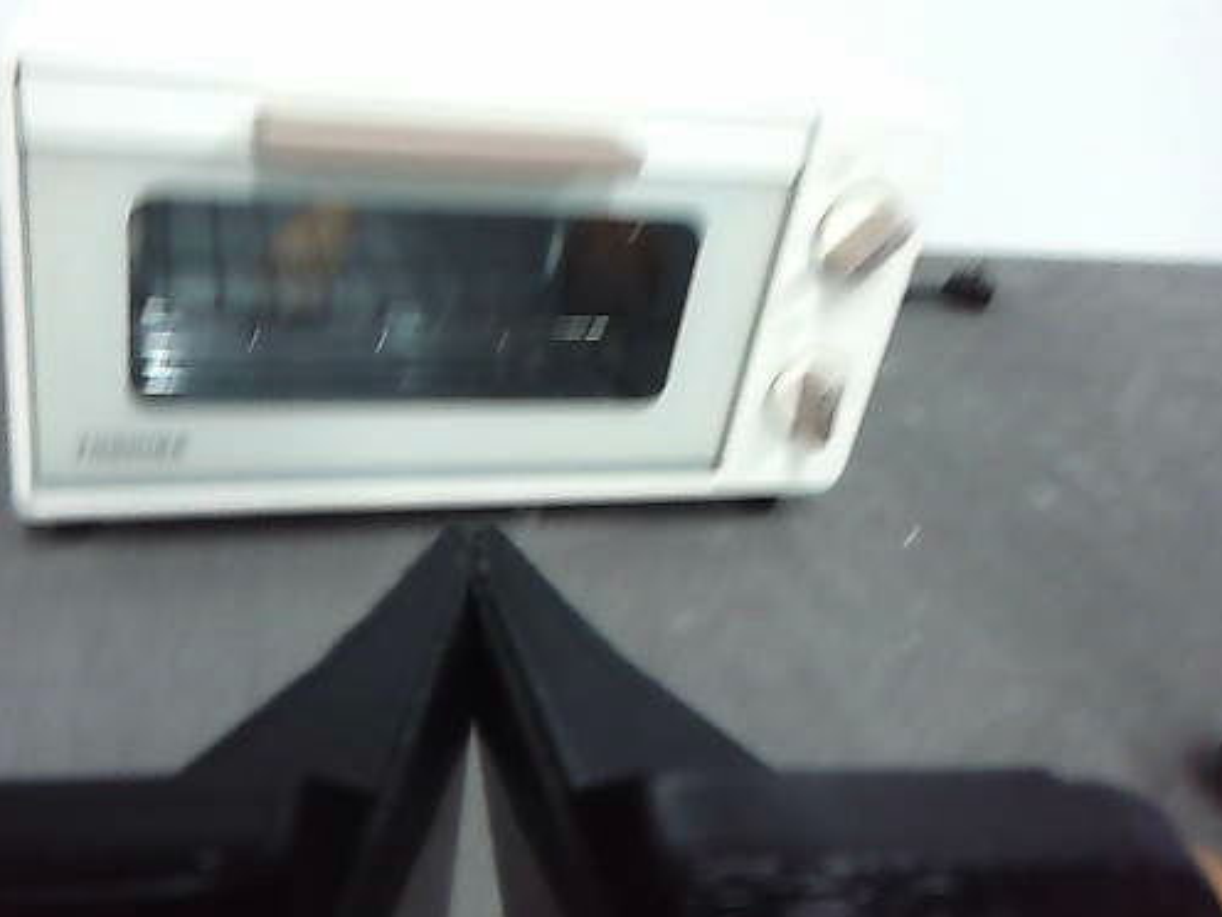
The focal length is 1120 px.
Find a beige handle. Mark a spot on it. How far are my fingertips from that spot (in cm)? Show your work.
Where the fingertips would meet: at (479, 602), depth ~ 12.3 cm
Beige handle: at (294, 136), depth ~ 37.5 cm
Ahead = object depth - fingertip depth = 37.5 - 12.3 = 25.2 cm
Right of the fingertips ~ -6.0 cm
Down from the fingertips ~ -9.6 cm
Distance = sqrt(ahead**2 + right**2 + down**2) = sqrt(25.2**2 + (-6.0)**2 + (-9.6)**2) = 27.6 cm
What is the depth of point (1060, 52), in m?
0.889
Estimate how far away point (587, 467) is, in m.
0.499
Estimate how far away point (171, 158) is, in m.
0.385
